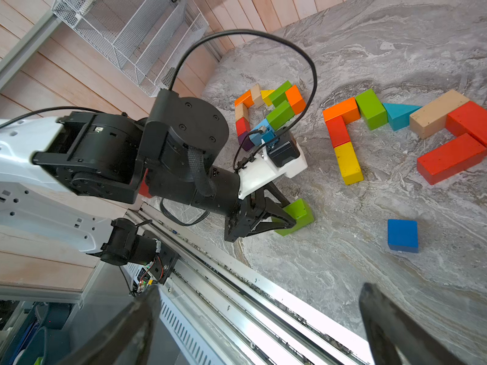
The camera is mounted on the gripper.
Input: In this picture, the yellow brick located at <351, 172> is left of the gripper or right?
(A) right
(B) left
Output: (A)
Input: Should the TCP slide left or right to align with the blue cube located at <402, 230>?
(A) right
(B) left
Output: (A)
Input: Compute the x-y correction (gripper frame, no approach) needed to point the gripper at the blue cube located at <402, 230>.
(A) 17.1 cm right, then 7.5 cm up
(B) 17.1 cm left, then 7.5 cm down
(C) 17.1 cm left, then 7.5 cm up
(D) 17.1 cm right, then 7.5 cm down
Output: (D)
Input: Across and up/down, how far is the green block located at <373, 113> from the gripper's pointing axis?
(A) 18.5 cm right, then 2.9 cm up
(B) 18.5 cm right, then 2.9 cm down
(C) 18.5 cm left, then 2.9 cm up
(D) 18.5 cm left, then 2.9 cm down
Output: (A)
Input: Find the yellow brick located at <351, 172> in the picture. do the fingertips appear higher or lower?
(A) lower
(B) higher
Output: (A)
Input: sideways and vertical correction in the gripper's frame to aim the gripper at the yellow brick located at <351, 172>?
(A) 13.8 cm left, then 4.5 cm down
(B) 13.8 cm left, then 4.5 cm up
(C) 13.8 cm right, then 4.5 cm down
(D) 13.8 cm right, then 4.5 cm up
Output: (C)
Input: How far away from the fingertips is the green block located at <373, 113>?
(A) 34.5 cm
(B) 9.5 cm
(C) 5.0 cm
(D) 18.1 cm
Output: (A)
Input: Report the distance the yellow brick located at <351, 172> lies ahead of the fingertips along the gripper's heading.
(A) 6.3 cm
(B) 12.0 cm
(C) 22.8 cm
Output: (C)
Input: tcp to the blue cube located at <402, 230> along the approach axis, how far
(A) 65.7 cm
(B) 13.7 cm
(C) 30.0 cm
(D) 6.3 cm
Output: (B)
